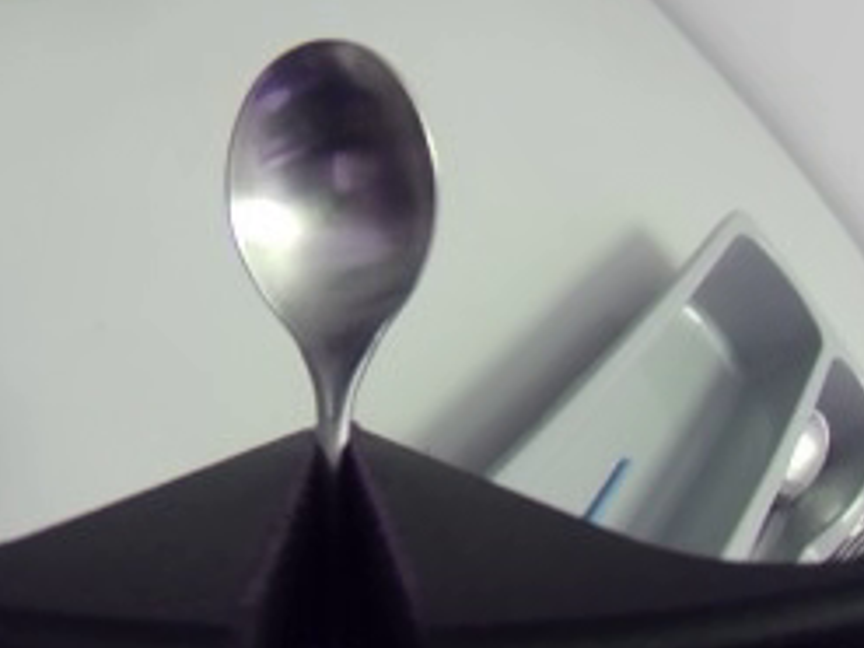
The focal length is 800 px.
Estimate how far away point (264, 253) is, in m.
0.101
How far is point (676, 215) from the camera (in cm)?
46.2
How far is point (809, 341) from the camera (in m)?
0.355
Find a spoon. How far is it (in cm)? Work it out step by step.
Pixel: (330, 159)
Endpoints: (332, 43), (332, 464)
Span in pixels = 464 − 43 = 421 px
Actual span ≈ 5.3 cm
Distance = focal length × actual span ÷ span in pixels = 800 × 5.3 ÷ 421 = 10.1 cm
